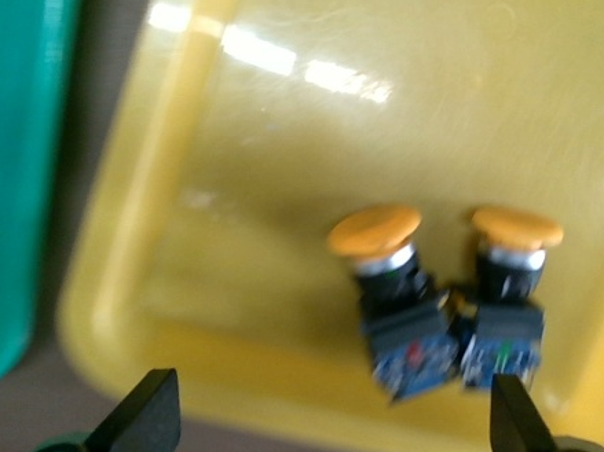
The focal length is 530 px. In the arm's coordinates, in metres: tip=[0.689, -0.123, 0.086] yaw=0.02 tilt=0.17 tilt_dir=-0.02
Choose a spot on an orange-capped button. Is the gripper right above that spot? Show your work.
Orange-capped button: pixel (507, 228)
Where the gripper would land: (318, 302)
Error right in the image ~ 0.081 m
Error up in the image ~ 0.034 m
Image right, in the arm's axes = (cos(yaw), sin(yaw)) = (cos(0.02), sin(0.02)) = (1.000, 0.020)
Image up, in the arm's axes = (-sin(yaw), cos(yaw)) = (-0.020, 1.000)
Move = error right * image right + error up * image up = 0.081 * (1.000, 0.020) + 0.034 * (-0.020, 1.000) = (0.080, 0.036) m
New position = tip + move = (0.689, -0.123) + (0.080, 0.036) = (0.769, -0.087) m
Distance to move = sqrt(0.080**2 + 0.036**2) = 0.088 m
Lined up (within 0.02 m)? 0.088 >= 0.02, so no
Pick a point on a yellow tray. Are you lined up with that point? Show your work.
Yellow tray: pixel (566, 40)
Where the gripper would land: (318, 302)
Error right in the image ~ 0.116 m
Error up in the image ~ 0.118 m
Image right, in the arm's axes = (cos(yaw), sin(yaw)) = (cos(0.02), sin(0.02)) = (1.000, 0.020)
Image up, in the arm's axes = (-sin(yaw), cos(yaw)) = (-0.020, 1.000)
Move = error right * image right + error up * image up = 0.116 * (1.000, 0.020) + 0.118 * (-0.020, 1.000) = (0.114, 0.120) m
New position = tip + move = (0.689, -0.123) + (0.114, 0.120) = (0.803, -0.003) m
Distance to move = sqrt(0.114**2 + 0.120**2) = 0.166 m
Lined up (within 0.02 m)? 0.166 >= 0.02, so no
